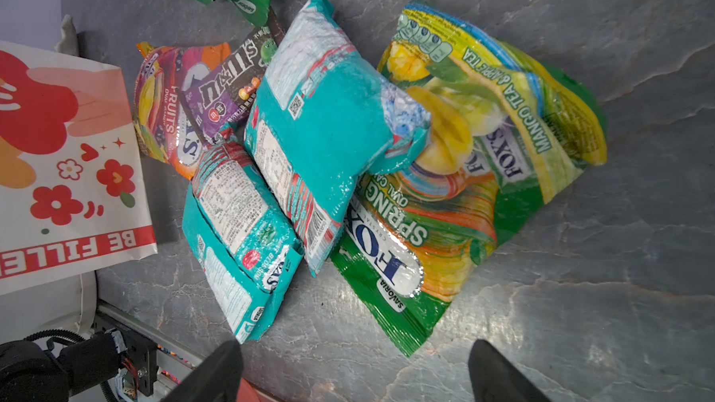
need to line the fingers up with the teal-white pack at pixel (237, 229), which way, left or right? Left.
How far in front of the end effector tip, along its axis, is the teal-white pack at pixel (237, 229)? 11.1 centimetres.
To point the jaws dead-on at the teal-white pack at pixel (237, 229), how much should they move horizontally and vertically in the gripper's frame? Left 8.6 centimetres, then down 2.1 centimetres.
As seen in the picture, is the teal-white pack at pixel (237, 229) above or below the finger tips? Above.
